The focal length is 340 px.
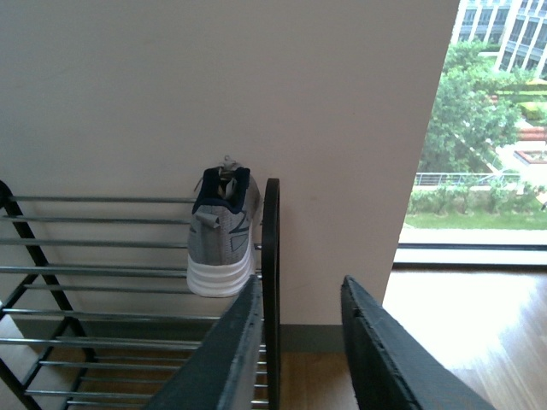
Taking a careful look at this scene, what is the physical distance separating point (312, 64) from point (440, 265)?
1012 mm

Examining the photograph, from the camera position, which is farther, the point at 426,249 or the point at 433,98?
the point at 426,249

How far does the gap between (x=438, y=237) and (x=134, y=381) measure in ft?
3.550

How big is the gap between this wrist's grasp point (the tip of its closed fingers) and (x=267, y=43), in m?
0.460

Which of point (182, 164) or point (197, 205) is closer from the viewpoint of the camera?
point (197, 205)

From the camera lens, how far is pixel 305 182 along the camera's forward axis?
607 mm

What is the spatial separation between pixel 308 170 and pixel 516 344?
0.858 meters

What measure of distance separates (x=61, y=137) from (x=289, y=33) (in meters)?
0.404

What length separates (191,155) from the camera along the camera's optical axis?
0.578m

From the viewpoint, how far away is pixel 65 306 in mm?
777

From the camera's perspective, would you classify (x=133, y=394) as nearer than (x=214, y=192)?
No

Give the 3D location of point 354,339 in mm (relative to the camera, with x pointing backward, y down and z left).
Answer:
(-91, 35, -22)

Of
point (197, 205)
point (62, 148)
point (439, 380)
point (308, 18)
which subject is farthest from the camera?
point (62, 148)

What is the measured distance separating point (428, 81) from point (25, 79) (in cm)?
61.0

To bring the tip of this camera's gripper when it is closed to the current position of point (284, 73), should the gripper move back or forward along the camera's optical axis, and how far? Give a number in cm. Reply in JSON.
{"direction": "forward", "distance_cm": 40.4}

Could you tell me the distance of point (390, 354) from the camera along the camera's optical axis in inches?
2.73

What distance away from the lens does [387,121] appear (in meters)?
0.548

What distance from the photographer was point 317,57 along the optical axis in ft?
1.613

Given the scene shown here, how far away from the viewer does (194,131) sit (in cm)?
55.4

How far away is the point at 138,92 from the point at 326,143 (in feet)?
1.012

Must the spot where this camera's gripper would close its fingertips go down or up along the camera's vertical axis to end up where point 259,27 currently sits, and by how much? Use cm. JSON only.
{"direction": "up", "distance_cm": 27.4}

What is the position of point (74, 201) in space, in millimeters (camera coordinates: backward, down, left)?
(-622, -14, 366)

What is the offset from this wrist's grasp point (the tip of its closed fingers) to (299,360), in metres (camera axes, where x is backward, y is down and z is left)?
(-0.804, 0.383, -0.061)

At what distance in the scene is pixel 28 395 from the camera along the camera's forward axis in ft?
2.326

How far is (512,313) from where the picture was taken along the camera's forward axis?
1.057 meters

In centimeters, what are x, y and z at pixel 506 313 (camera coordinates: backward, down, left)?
(-105.4, 32.8, -72.7)

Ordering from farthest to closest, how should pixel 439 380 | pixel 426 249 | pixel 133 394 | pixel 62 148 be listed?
pixel 426 249, pixel 133 394, pixel 62 148, pixel 439 380
